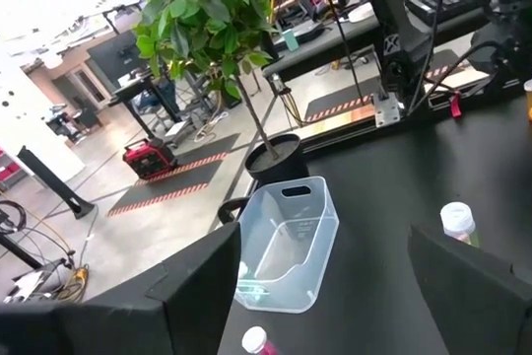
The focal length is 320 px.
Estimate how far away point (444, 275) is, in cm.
8.4
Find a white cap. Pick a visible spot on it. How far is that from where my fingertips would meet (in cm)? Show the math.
Where the fingertips would meet: pixel (327, 236), depth: about 11.0 cm
White cap: pixel (457, 220), depth: about 35.7 cm
Forward = object depth - fingertip depth = 35.7 - 11.0 = 24.7 cm
Right of the fingertips: about 17.0 cm
Down from the fingertips: about 2.6 cm
Distance = sqrt(forward^2 + right^2 + down^2) = sqrt(24.7^2 + 17.0^2 + 2.6^2) = 30.1 cm
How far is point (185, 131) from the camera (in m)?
4.221
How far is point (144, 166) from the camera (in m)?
3.613
